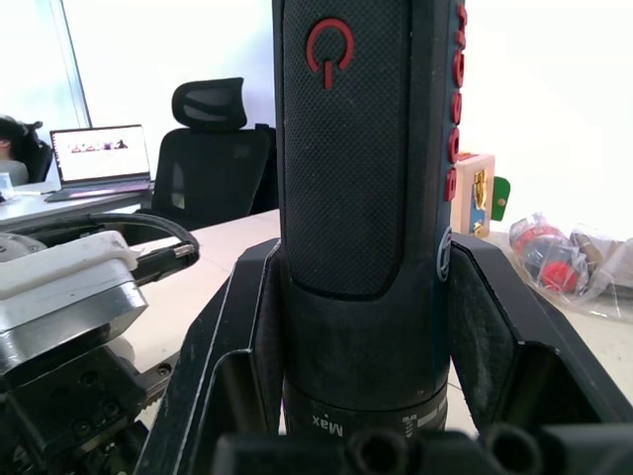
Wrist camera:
**Which one is more in the foreground, the point at <494, 216> or the point at <198, 337>?
(a) the point at <494, 216>
(b) the point at <198, 337>**
b

**How far off is the point at <198, 337> from the point at <627, 340>?
(a) 0.629 m
(b) 0.415 m**
b

**the point at <42, 263> further from lens than the point at <300, 252>
(a) No
(b) Yes**
b

**which one closer to camera, the point at <627, 340> or the point at <267, 313>?
(a) the point at <267, 313>
(b) the point at <627, 340>**
a

**Estimate depth: the point at <377, 200>.
(a) 0.226 m
(b) 0.068 m
(c) 0.101 m
(d) 0.151 m**
b

**If I drew a straight line from the point at <267, 313> to the point at <494, 216>, how long would it be?
(a) 0.288 m
(b) 1.098 m
(c) 0.450 m
(d) 0.703 m**
d

